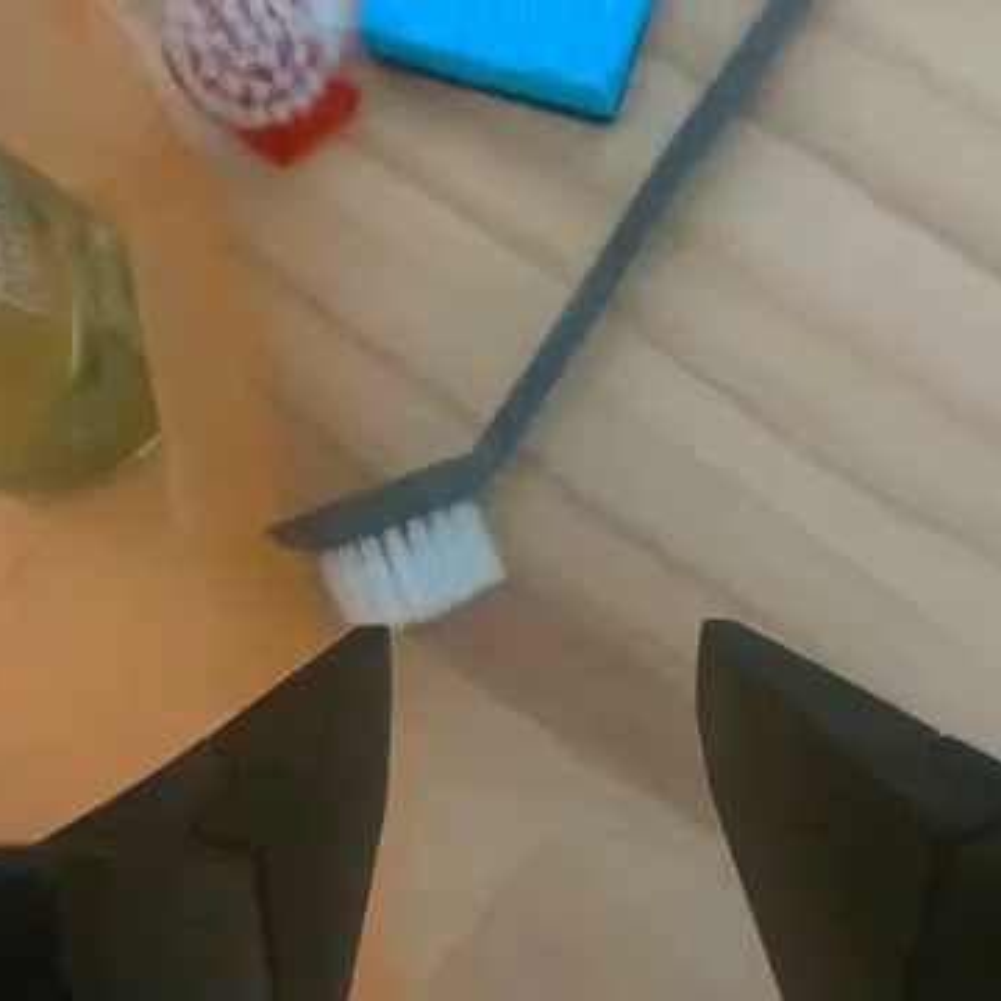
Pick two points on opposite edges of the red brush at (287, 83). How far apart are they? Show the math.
Real size ≈ 3.8 cm
Endpoints: (179, 83), (351, 83)
Apparent size = 351 - 179 = 172 px
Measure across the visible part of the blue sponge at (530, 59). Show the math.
Real size ≈ 5.9 cm
Endpoints: (385, 59), (632, 59)
Apparent size = 632 - 385 = 247 px
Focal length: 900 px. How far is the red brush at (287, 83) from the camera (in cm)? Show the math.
Distance from the camera = focal length · real size / apparent size = 900 · 3.8 / 172 = 19.9 cm
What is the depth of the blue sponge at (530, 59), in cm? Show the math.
Distance from the camera = focal length · real size / apparent size = 900 · 5.9 / 247 = 21.5 cm
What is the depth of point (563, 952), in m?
0.205
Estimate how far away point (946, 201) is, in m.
0.199
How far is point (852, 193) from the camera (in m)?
0.202
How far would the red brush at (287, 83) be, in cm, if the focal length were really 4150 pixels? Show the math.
Distance from the camera = focal length · real size / apparent size = 4150 · 3.8 / 172 = 91.7 cm
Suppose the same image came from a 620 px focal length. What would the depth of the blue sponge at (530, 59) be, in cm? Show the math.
Distance from the camera = focal length · real size / apparent size = 620 · 5.9 / 247 = 14.8 cm
